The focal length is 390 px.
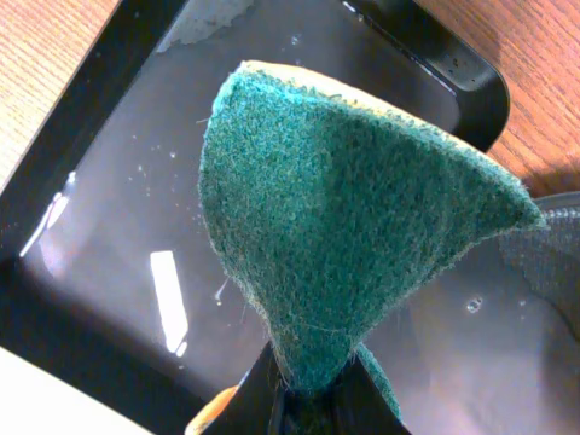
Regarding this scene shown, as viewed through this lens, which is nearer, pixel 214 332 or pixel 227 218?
pixel 227 218

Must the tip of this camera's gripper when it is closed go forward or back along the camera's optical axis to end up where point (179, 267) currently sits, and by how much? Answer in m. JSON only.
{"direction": "forward", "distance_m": 0.158}

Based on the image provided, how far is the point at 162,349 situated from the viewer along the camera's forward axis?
263mm

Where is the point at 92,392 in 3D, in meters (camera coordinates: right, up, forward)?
(-0.113, -0.100, 0.229)

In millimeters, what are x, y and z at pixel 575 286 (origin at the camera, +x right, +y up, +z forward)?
(197, -48, 259)

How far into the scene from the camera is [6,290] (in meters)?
0.239

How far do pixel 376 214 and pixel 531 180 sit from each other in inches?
9.16

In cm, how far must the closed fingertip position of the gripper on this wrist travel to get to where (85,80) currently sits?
18.0

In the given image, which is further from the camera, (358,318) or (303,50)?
(303,50)

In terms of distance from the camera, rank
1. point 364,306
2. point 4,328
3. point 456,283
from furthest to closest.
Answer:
point 456,283, point 4,328, point 364,306

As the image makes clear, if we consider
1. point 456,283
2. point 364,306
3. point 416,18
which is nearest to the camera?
point 364,306

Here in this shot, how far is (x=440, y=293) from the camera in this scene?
0.846ft

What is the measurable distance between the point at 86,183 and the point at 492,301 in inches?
10.74

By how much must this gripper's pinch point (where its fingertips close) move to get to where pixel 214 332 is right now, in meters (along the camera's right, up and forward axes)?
(-0.053, -0.042, 0.166)

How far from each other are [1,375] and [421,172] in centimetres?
31.1

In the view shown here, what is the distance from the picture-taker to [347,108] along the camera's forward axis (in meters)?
0.065

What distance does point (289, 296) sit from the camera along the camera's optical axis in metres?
0.070

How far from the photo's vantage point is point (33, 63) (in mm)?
230

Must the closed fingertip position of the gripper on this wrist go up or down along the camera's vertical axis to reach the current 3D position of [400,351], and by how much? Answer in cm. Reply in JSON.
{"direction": "down", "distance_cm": 5.7}

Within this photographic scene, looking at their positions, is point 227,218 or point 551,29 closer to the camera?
point 227,218

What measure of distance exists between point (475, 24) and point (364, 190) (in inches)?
8.72

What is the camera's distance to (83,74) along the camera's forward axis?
197mm

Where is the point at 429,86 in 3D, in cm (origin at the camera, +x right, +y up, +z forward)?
(8.5, 8.0, 23.4)

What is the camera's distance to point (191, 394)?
26.8cm

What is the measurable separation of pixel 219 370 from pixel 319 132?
238mm

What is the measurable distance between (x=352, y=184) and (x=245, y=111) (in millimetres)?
22

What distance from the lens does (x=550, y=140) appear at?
0.243m
